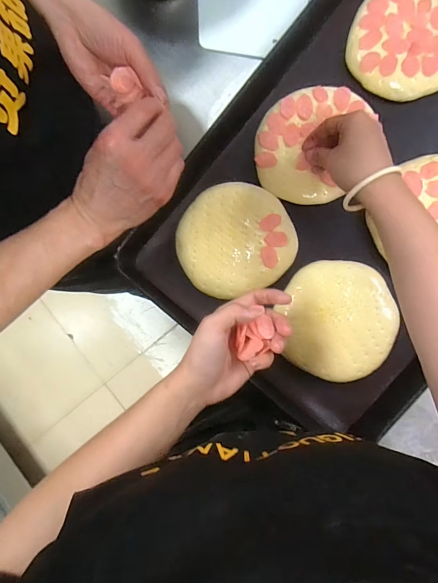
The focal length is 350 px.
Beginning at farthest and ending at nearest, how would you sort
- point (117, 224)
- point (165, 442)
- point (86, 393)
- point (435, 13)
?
point (86, 393)
point (435, 13)
point (117, 224)
point (165, 442)

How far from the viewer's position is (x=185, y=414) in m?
0.317

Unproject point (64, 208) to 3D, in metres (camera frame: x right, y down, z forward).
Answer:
(-0.157, -0.085, 0.353)

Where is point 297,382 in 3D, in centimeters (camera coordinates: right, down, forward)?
(10.2, 11.9, 45.4)

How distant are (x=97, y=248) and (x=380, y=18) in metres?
0.457

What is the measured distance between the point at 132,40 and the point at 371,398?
502 millimetres

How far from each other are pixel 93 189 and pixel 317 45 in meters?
0.364

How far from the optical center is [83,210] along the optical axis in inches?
13.73

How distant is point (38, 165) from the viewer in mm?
345

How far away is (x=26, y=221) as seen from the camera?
350 millimetres

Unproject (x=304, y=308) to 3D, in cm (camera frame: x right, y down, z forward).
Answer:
(11.2, 2.3, 45.3)

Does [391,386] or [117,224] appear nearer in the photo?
[117,224]

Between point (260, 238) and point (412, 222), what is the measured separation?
0.191 meters

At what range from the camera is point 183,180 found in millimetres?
462

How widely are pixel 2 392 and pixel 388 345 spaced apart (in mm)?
1516

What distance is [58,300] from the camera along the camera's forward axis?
4.618ft

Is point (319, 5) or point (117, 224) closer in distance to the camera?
point (117, 224)

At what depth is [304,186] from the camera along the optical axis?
46.4cm

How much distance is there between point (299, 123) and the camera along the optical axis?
450 millimetres

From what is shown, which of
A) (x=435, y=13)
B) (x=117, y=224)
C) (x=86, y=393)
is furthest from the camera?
(x=86, y=393)

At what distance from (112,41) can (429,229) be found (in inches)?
14.40

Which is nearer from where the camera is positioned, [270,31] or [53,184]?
[53,184]

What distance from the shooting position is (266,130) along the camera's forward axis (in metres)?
0.455
